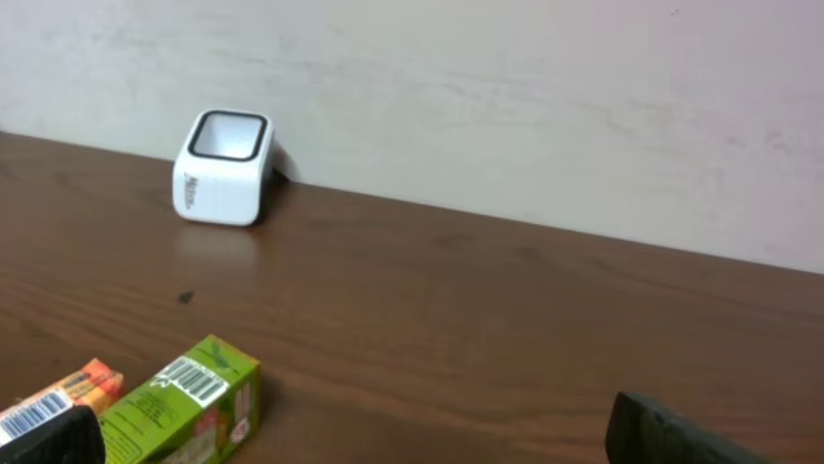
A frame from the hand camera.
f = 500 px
**Question:** how far do the fingers have to go forward to get to the green box at [180, 424]
In cm, please. Say it as you would aloud.
**Answer:** ten centimetres

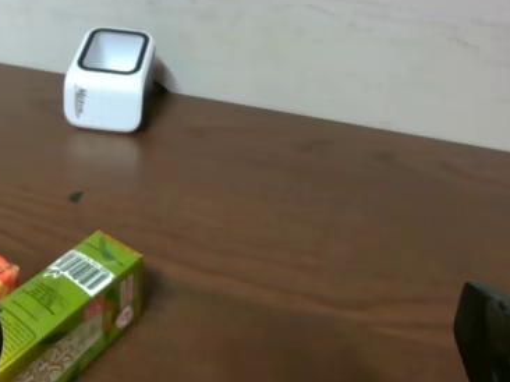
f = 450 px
**Question:** how far do the fingers have to go forward to get to the barcode at [81, 269]
In cm, please. Say it as you would aloud.
**Answer:** thirteen centimetres

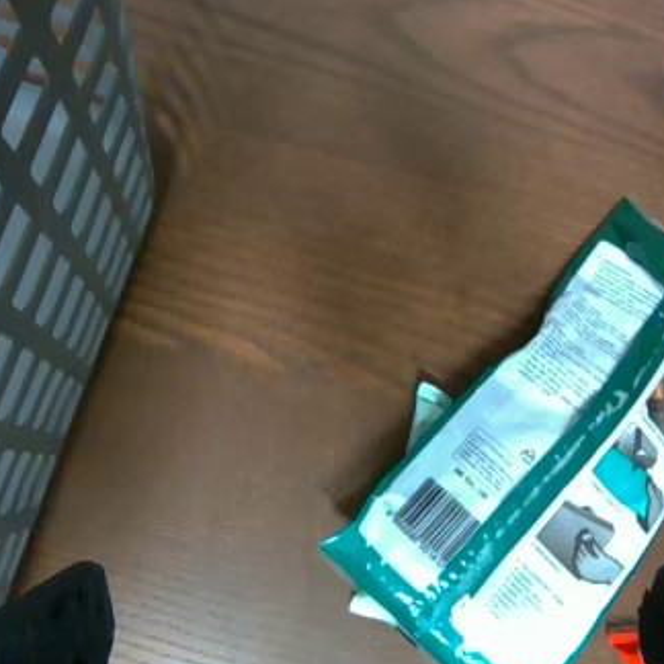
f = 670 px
**Question:** how far do the fingers have to go forward to get to the barcode at [433, 517]
In cm, please. Say it as you would aloud.
**Answer:** twenty centimetres

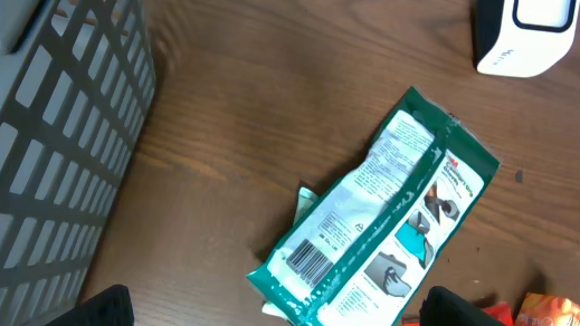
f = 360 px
**Question:** how far do the fingers have to go forward to get to the orange packet at [551, 317]
In cm, please. Say it as you would aloud.
**Answer:** eighteen centimetres

